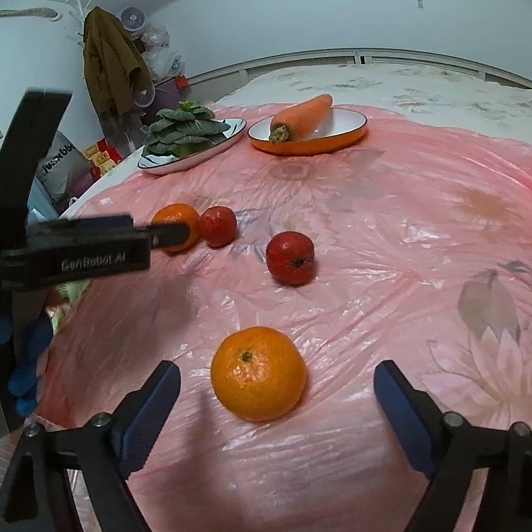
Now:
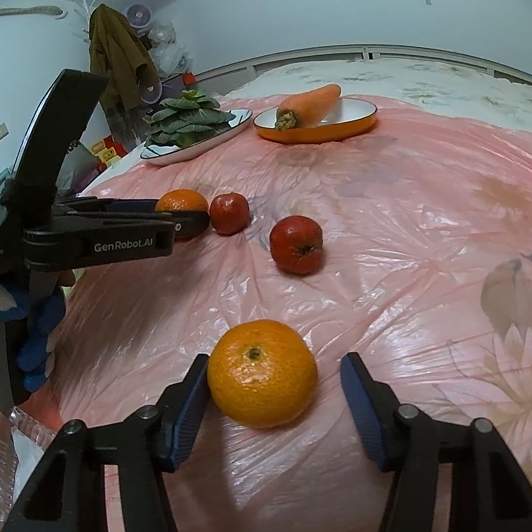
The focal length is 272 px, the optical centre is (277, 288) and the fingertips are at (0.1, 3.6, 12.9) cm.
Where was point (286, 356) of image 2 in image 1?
[274, 357]
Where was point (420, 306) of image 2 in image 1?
[403, 311]
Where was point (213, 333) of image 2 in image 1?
[214, 339]
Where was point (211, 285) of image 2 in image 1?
[209, 296]
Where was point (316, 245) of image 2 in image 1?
[309, 258]
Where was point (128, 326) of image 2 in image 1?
[131, 337]
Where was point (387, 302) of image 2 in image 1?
[372, 308]
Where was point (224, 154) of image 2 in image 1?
[221, 166]
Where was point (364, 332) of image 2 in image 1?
[351, 334]
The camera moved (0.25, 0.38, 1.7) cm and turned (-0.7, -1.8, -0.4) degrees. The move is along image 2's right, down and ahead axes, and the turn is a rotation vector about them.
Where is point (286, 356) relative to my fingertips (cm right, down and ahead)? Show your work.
In image 1: (274, 357)
Lens distortion: small
Without the rotation = (274, 357) rotated by (0.7, 1.8, 0.4) degrees = (282, 353)
Disparity in x = 282 − 286 = -4 px, too small to triangulate
Depth by eye ≈ 9.4 cm
Right of the camera = (x − centre x) × depth / focal length = (286 − 277) × 9.4 / 272 = 0.3 cm
Down from the camera = (y − centre y) × depth / focal length = (356 − 288) × 9.4 / 272 = 2.4 cm
From the fingertips = (right, down, depth) − fingertips = (0.3, 2.4, 9.4) − (0.1, 3.6, 12.9) = (0.2, -1.2, -3.5) cm
Between the fingers? no
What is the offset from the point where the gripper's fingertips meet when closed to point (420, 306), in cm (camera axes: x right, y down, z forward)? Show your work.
In image 1: (403, 311)
Lens distortion: too large to triangulate
Depth by eye ≈ 11.9 cm
Right of the camera ≈ 7.0 cm
Down from the camera ≈ 0.9 cm
From the fingertips = (right, down, depth) − fingertips = (7.0, 0.9, 11.9) − (0.1, 3.6, 12.9) = (6.9, -2.7, -1.0) cm
Between the fingers? no
